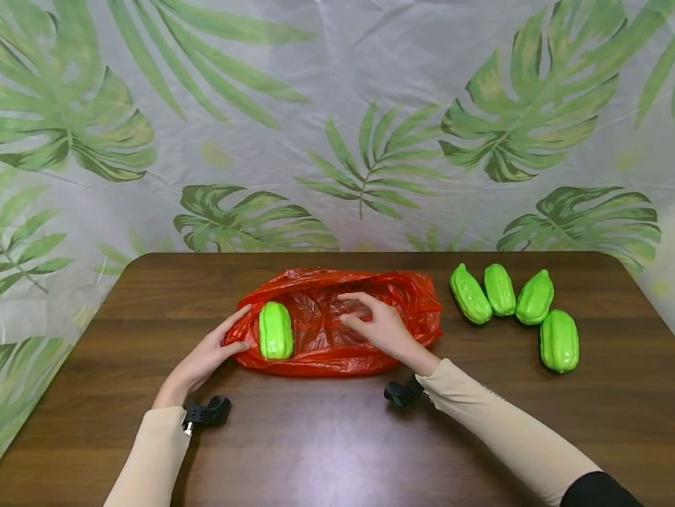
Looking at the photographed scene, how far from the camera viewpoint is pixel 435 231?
634mm

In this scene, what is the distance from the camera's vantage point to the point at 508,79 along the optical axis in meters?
0.411

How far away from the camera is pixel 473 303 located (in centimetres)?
54.8

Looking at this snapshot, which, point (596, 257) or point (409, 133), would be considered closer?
point (409, 133)

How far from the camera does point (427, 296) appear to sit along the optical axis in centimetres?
52.6

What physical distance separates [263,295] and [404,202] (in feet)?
0.959

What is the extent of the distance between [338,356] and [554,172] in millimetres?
470

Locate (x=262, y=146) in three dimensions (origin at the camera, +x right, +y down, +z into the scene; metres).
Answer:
(-0.108, -0.173, 0.508)

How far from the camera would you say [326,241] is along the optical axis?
676mm

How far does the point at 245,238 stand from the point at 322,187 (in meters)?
0.213

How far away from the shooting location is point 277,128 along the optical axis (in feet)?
1.587

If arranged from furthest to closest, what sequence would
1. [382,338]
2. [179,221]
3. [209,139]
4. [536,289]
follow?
[179,221] > [536,289] > [209,139] > [382,338]

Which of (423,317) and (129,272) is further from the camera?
(129,272)

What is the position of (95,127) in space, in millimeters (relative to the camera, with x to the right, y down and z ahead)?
(-326, -189, 493)

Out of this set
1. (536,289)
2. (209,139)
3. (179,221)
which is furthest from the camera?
(179,221)

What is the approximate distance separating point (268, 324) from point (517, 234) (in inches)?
19.70

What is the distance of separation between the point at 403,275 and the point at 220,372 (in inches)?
13.13

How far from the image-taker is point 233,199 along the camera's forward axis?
59.5 centimetres

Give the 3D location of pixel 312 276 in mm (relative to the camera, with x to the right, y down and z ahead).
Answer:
(-42, 44, 595)

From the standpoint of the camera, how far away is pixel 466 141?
465 millimetres

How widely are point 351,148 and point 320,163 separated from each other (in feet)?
0.189

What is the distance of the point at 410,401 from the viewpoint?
1.390ft
